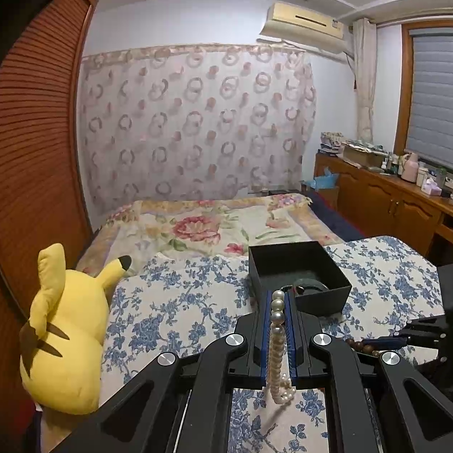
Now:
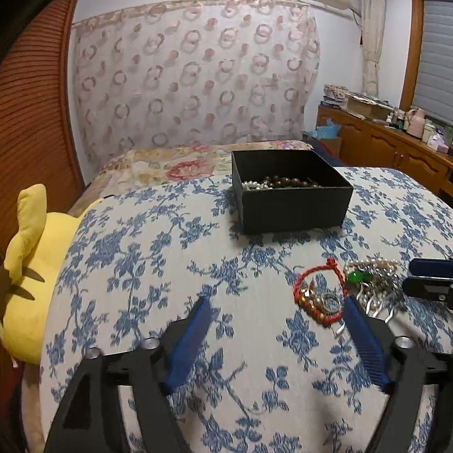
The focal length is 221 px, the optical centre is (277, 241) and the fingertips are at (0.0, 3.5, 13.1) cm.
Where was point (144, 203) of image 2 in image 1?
[172, 288]
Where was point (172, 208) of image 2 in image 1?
[199, 297]
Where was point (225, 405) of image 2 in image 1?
[264, 451]
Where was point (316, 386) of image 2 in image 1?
[324, 435]
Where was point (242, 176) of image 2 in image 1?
[259, 270]
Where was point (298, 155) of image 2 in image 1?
[305, 248]
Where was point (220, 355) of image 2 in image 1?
[258, 420]
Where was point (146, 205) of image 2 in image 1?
[175, 291]
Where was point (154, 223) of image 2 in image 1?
[186, 312]
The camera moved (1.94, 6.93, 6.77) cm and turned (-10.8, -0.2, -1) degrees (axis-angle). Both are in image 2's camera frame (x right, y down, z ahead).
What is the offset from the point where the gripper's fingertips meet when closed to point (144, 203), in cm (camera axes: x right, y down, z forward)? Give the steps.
Same point in image 1: (172, 288)
Lens distortion: too large to triangulate
Depth by eye ≈ 28.2 cm
Right of the camera ≈ -19.9 cm
Down from the camera ≈ -5.7 cm
Offset = (right, down, depth) − fingertips = (-19.9, -5.7, 28.2) − (0.0, 3.5, 13.1) = (-19.9, -9.2, 15.1) cm
Between the fingers? no
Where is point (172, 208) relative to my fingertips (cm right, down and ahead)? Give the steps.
Same point in image 1: (199, 297)
Lens distortion: too large to triangulate
Depth by eye ≈ 27.8 cm
Right of the camera ≈ -14.6 cm
Down from the camera ≈ -4.7 cm
Offset = (right, down, depth) − fingertips = (-14.6, -4.7, 27.8) − (0.0, 3.5, 13.1) = (-14.6, -8.2, 14.7) cm
Between the fingers? no
